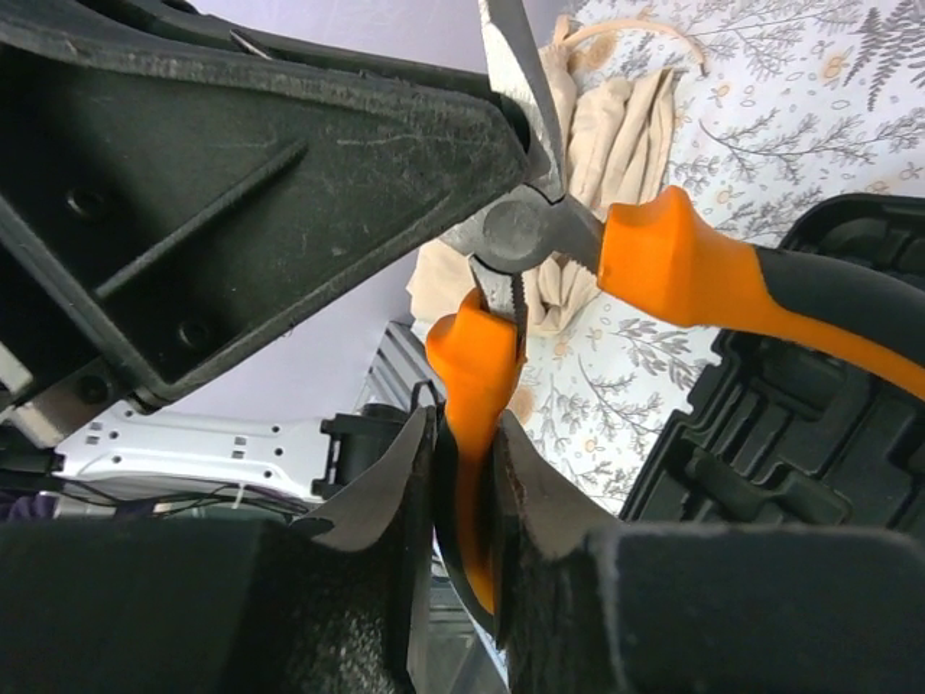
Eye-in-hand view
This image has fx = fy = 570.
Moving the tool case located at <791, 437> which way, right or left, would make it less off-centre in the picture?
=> Left.
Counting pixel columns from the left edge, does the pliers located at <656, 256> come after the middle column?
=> Yes.
